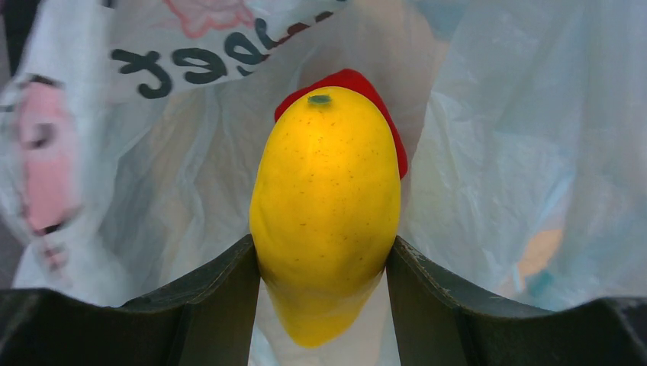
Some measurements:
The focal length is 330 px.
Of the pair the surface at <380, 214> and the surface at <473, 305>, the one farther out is the surface at <380, 214>.
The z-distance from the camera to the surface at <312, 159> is 0.10 m.
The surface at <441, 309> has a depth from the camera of 0.07 m.
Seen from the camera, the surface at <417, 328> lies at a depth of 0.09 m.
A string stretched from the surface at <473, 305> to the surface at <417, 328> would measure 0.03 m.
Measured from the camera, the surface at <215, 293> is 0.08 m away.
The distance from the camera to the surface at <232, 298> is 0.09 m.
